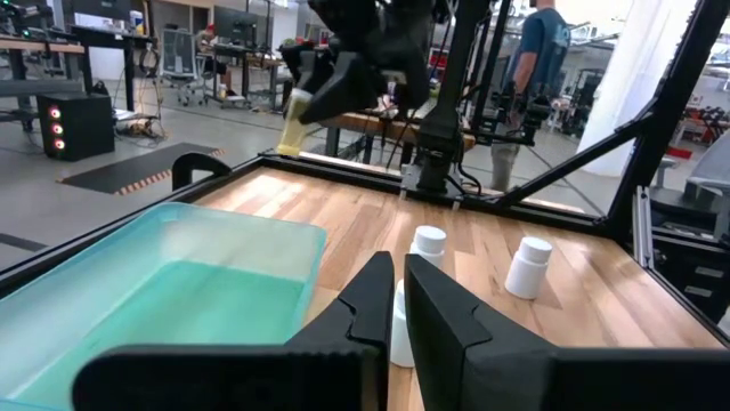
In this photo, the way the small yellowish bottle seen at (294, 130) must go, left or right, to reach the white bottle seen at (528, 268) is right.
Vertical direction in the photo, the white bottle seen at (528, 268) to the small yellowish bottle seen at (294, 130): up.
